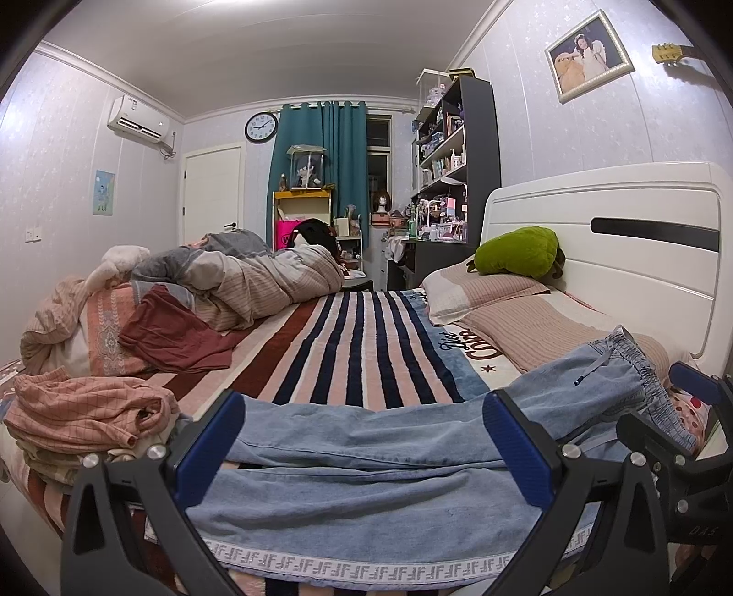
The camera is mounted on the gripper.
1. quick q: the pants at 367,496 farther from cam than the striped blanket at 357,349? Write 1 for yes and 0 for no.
0
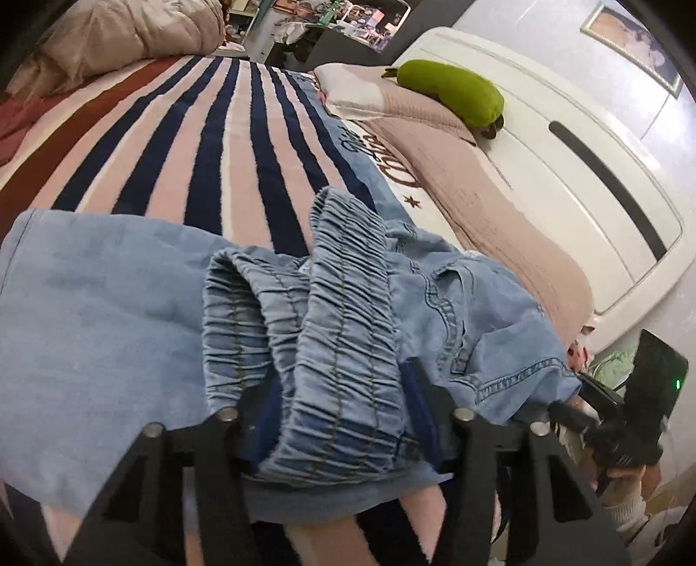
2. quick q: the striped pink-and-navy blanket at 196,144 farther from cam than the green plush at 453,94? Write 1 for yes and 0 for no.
0
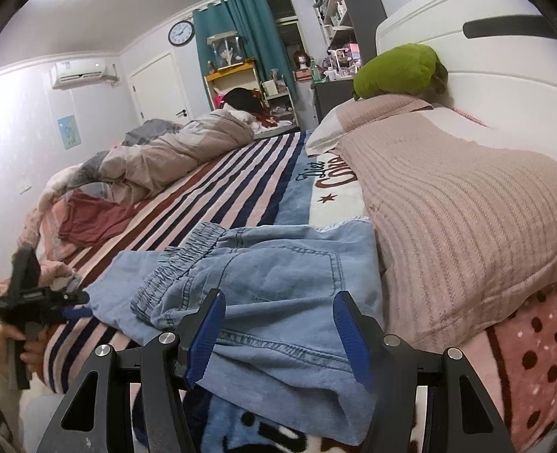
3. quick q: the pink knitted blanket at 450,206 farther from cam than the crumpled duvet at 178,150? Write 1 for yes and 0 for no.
0
